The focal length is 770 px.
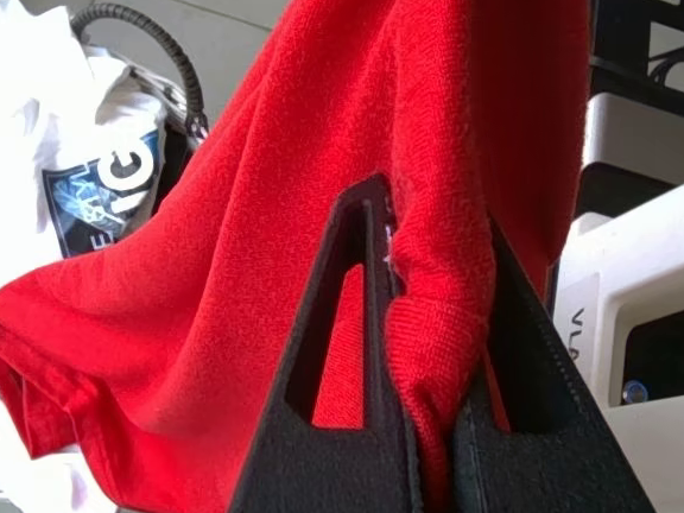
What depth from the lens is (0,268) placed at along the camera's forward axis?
62.8cm

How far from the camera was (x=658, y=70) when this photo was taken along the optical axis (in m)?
0.547

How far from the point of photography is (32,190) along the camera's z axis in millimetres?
631

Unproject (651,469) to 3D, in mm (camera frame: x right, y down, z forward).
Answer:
(137, 94, 343)

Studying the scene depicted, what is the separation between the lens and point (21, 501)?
0.582 meters

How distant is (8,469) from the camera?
59.0 centimetres

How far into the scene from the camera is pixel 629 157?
1.622 feet

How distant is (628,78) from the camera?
1.698 feet

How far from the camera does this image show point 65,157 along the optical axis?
654 mm

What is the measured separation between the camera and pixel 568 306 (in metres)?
0.461

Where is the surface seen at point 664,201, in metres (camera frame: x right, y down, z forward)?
(0.163, -0.028, 0.389)

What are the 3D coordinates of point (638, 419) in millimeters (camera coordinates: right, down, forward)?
(138, 76, 361)
